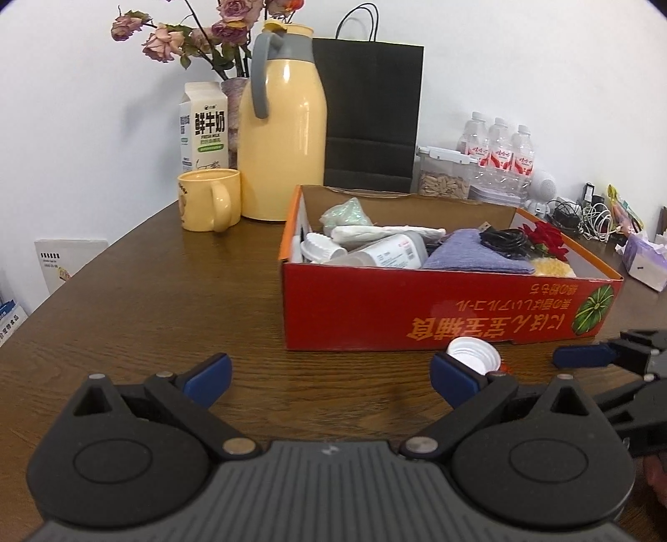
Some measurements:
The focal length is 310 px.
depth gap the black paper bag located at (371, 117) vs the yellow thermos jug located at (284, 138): 111 mm
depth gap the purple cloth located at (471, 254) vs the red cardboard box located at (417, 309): 53 mm
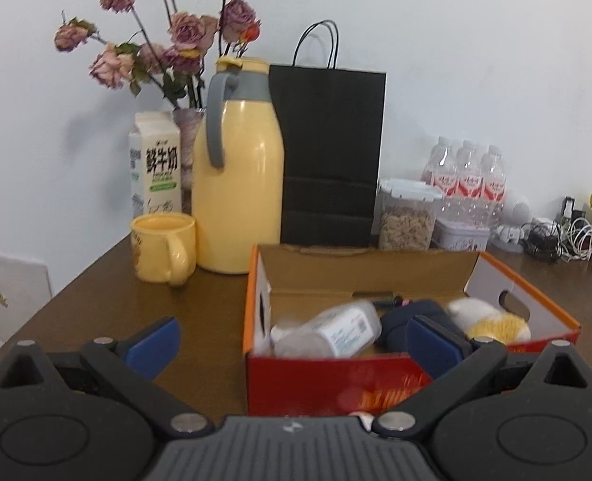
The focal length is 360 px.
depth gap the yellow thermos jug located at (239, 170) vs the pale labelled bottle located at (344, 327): 178 mm
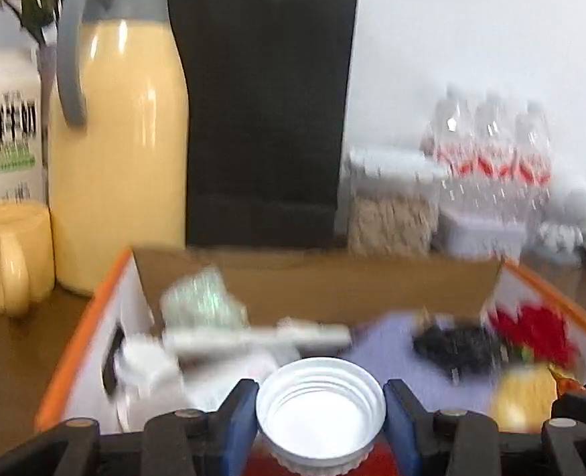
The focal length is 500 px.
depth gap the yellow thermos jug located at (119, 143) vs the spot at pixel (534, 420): 187 mm
